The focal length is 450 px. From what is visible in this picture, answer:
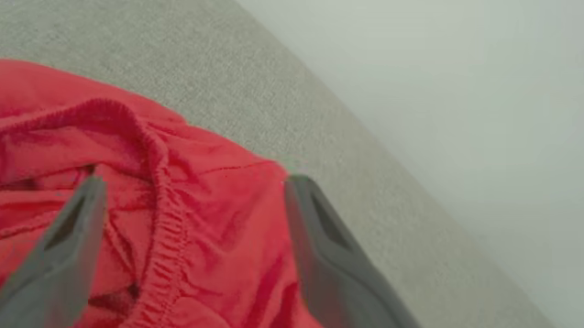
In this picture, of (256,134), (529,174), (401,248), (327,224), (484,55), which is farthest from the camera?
(529,174)

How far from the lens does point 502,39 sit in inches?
17.45

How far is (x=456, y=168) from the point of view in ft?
1.716

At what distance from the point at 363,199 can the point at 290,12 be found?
0.219 metres

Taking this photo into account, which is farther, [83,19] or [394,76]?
[394,76]

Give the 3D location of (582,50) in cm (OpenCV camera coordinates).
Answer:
(24.7, -9.7, 43.8)

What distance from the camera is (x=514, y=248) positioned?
0.569 metres

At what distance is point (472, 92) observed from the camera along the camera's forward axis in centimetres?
47.5

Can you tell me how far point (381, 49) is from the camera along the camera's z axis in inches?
18.32

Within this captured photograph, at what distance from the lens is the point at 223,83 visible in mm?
310

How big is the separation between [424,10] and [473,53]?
6.2 cm

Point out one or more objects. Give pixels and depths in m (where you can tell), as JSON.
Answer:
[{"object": "grey cushion", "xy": [172, 12]}, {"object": "pale wall", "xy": [475, 12], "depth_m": 0.434}]

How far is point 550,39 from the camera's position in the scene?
437mm

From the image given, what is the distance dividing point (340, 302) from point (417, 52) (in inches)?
16.36

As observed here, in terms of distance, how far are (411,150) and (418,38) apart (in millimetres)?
125

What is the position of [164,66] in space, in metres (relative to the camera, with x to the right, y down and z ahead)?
(-0.084, -0.065, 0.286)

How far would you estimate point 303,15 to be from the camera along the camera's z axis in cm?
45.8

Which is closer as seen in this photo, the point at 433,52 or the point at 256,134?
the point at 256,134
